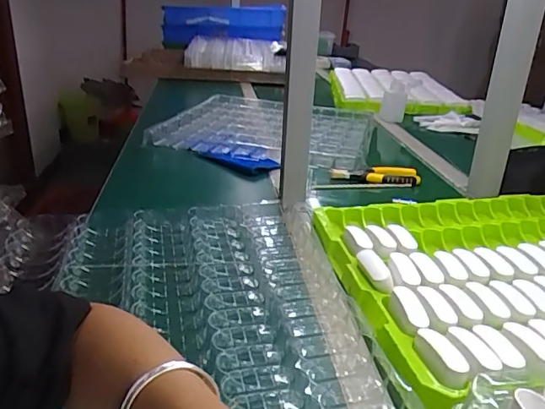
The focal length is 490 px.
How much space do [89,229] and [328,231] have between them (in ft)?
1.096

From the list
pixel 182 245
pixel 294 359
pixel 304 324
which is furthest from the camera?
pixel 182 245

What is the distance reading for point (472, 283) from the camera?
1.844 ft

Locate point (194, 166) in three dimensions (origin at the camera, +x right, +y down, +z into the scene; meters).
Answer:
(-0.161, -0.078, 1.014)

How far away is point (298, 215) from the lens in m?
0.758

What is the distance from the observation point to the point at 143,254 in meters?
0.627

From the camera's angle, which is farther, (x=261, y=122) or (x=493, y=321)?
(x=261, y=122)

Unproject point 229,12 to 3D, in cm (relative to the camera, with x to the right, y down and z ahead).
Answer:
(-20.1, -90.4, 230.8)

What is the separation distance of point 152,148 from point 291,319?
638 mm

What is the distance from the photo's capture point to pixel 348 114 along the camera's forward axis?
1329 mm

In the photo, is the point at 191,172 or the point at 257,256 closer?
the point at 257,256

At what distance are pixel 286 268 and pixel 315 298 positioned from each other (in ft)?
0.238

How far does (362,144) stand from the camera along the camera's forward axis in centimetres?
101.7

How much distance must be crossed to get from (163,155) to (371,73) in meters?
1.151

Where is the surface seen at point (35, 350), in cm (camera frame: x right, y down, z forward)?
(-14.5, 8.9, 30.0)

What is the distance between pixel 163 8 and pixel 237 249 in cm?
192.9

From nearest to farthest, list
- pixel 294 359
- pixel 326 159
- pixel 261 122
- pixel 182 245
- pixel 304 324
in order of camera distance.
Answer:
pixel 294 359 < pixel 304 324 < pixel 182 245 < pixel 326 159 < pixel 261 122

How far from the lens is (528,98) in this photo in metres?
1.859

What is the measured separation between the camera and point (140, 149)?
3.442ft

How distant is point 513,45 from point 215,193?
57.1 cm

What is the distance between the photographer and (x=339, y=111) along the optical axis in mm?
1341

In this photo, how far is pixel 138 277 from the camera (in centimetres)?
56.5

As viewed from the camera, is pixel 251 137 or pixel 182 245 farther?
pixel 251 137
